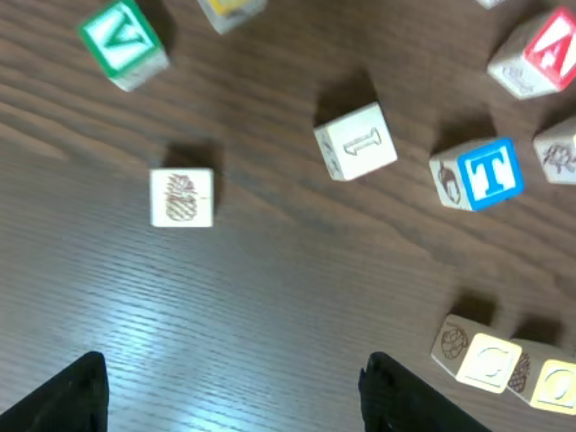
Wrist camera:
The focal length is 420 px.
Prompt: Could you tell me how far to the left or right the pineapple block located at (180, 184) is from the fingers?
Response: 1.0 inches left

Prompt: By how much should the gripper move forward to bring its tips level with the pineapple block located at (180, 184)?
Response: about 5.1 inches

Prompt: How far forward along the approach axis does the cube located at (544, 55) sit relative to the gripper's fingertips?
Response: about 6.2 inches

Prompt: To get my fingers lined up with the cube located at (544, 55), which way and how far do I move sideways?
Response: 6.2 inches right

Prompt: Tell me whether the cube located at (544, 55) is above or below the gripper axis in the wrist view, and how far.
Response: 2.3 inches up

